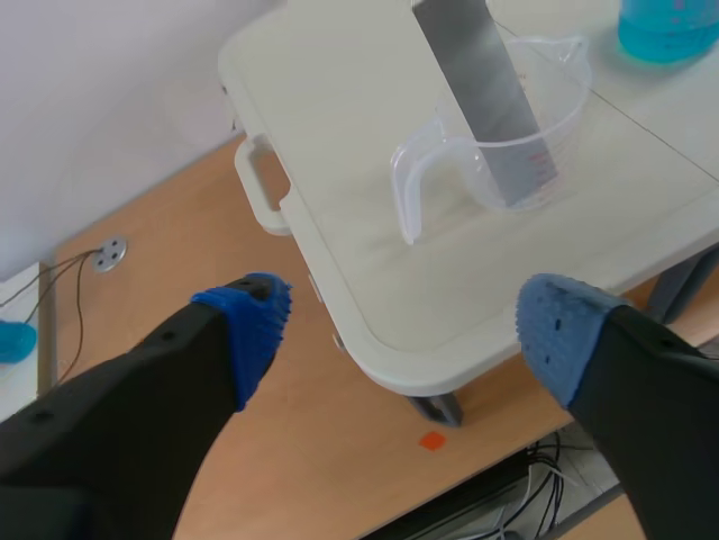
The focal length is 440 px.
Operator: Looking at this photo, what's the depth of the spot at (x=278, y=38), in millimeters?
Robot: 537 millimeters
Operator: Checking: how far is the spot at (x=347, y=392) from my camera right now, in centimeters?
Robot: 53.6 centimeters
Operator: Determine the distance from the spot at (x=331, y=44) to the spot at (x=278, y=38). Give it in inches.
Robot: 3.3 inches
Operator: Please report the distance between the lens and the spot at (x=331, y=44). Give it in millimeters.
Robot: 497 millimeters
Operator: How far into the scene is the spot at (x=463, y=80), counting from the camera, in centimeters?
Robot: 29.7 centimeters
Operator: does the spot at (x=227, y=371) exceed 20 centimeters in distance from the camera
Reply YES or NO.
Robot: NO
